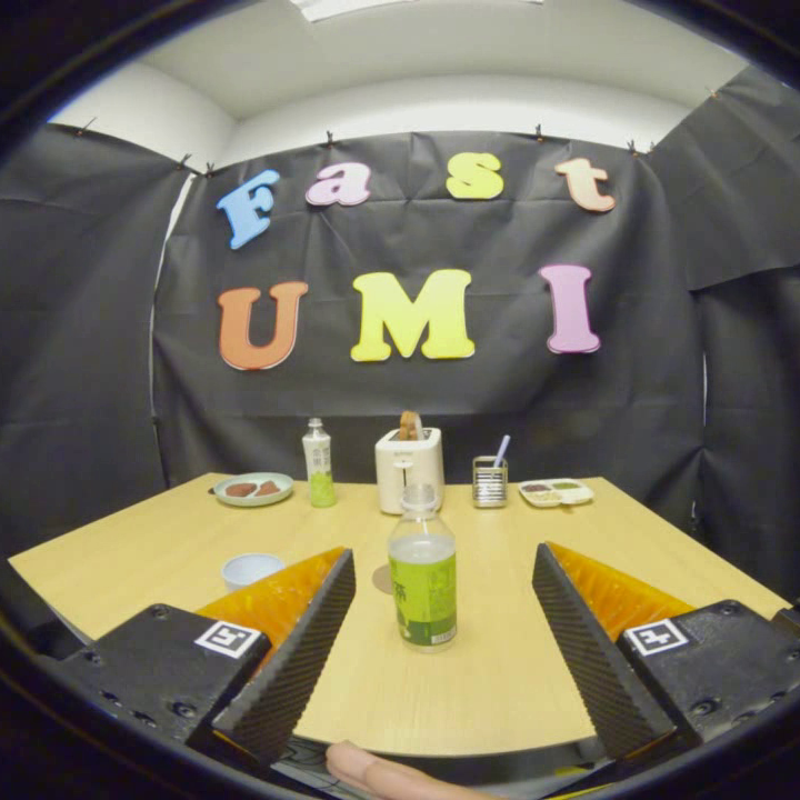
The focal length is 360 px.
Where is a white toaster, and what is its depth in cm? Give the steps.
Location: (406, 459)
Endpoints: (377, 472), (442, 468)
Apparent size = √((442 − 377)² + (472 − 468)²) = 65 px
Physical size ≈ 12.9 cm
Depth = focal length × physical size / apparent size = 360 × 12.9 / 65 = 71.4 cm
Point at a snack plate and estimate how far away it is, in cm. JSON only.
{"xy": [257, 479], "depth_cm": 83.7}
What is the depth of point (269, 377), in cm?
95.3
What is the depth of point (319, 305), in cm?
95.4
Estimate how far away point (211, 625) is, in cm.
6.1
